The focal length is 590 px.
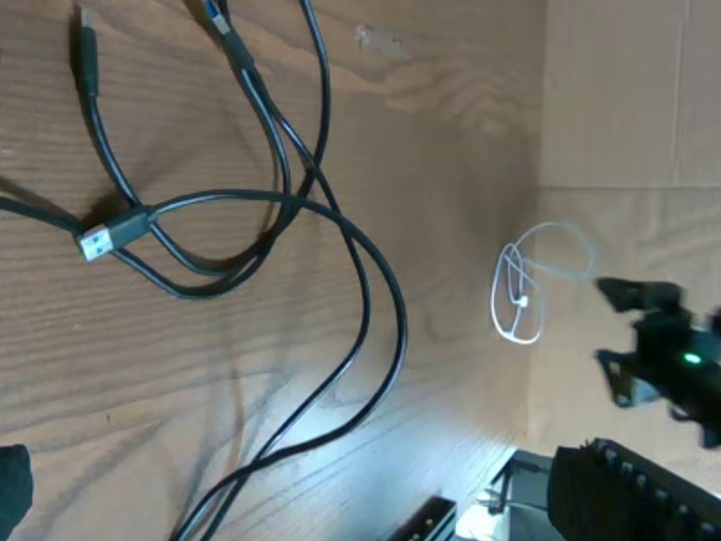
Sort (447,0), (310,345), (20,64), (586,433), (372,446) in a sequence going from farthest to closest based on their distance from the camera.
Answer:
(586,433)
(447,0)
(372,446)
(310,345)
(20,64)

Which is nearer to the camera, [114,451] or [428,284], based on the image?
[114,451]

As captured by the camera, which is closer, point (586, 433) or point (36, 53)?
point (36, 53)

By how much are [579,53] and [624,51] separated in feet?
0.185

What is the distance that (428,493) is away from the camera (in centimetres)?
61.0

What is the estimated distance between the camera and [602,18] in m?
0.830

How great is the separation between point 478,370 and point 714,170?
0.399 metres

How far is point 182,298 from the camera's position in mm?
287

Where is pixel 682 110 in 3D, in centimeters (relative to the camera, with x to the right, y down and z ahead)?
(41.1, -20.6, 79.9)

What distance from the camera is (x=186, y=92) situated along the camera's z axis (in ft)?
0.914

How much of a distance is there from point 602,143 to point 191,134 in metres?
0.710

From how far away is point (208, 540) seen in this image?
0.317 meters

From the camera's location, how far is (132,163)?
0.254 m

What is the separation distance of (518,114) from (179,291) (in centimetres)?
61.1

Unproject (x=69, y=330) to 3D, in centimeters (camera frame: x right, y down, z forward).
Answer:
(-12.2, 2.5, 23.2)

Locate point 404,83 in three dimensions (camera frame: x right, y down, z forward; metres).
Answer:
(0.035, -0.153, 0.484)

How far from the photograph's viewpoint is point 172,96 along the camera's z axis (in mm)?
271

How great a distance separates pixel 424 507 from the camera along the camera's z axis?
601 millimetres

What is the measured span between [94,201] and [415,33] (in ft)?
1.141

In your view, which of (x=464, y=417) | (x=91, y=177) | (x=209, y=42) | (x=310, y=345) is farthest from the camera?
(x=464, y=417)

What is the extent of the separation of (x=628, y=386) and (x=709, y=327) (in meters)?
0.104

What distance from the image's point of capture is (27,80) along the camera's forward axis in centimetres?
20.7

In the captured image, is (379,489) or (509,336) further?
(509,336)
